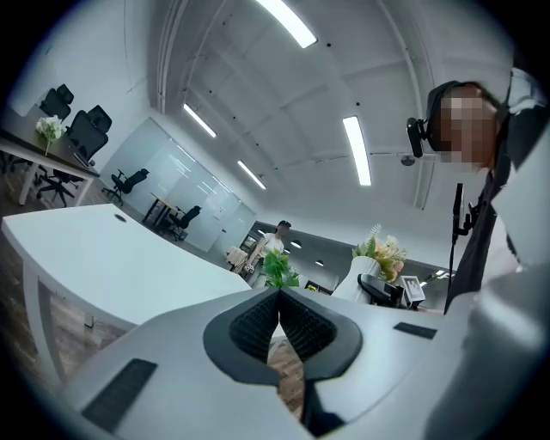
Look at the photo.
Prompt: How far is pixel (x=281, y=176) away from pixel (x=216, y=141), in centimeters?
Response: Around 283.4 centimeters

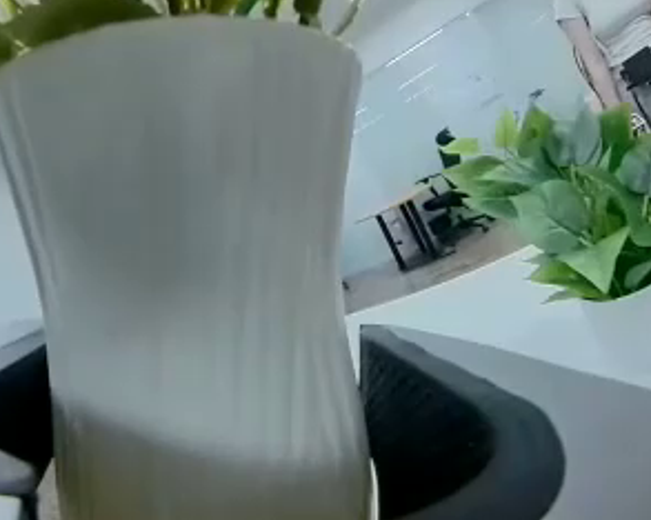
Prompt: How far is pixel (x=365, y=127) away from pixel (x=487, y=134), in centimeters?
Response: Around 164.5 centimeters

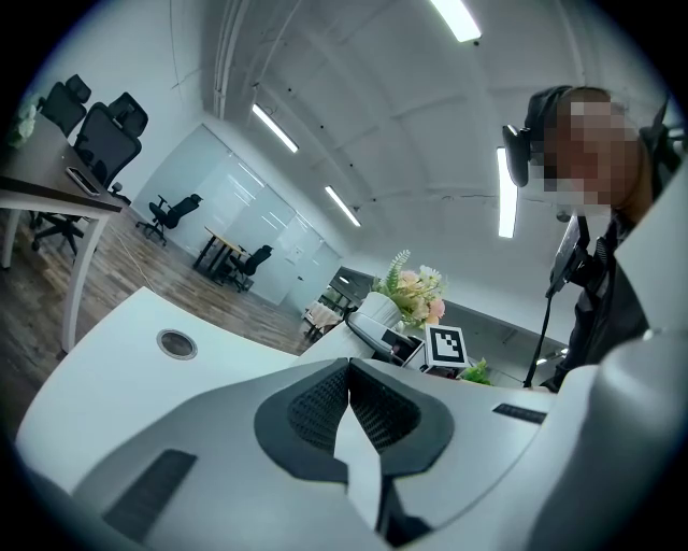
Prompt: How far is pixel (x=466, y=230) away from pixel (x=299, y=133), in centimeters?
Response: Around 452.8 centimeters

